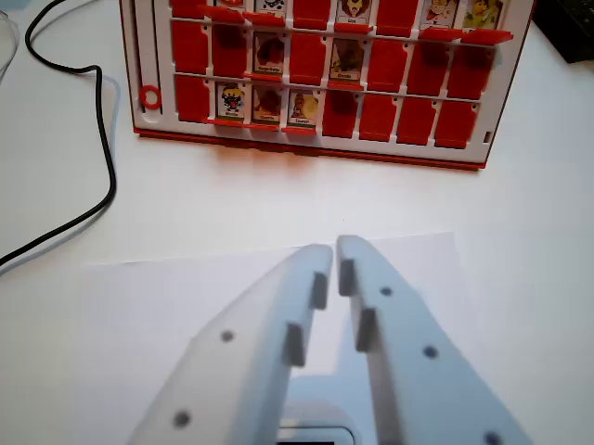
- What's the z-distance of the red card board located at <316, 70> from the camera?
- I'd say 0.256 m.
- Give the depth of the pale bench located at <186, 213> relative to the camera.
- I'd say 0.267 m.
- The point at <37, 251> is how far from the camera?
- Approximately 0.251 m.
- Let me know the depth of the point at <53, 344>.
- It's 0.223 m away.
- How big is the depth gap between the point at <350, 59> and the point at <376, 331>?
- I'd say 0.179 m.
